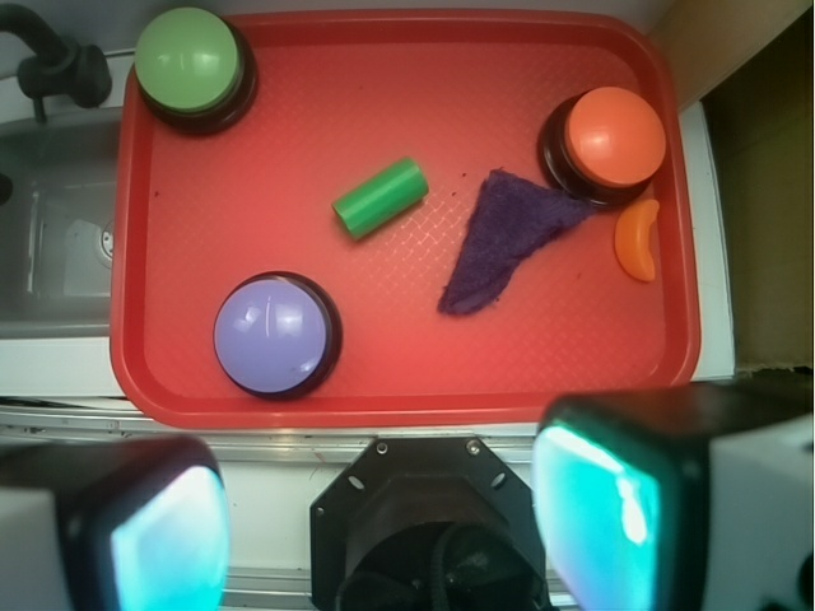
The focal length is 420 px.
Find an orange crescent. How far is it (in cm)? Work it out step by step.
Pixel: (636, 238)
Endpoints: (633, 277), (637, 201)
Apparent size = sqrt((637 - 633)**2 + (277 - 201)**2) = 76 px
Physical size ~ 6.2 cm
Depth = focal length * physical size / apparent size = 420 * 6.2 / 76 = 34.3 cm
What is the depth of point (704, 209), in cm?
34.1
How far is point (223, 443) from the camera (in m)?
0.312
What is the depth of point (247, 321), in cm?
27.6
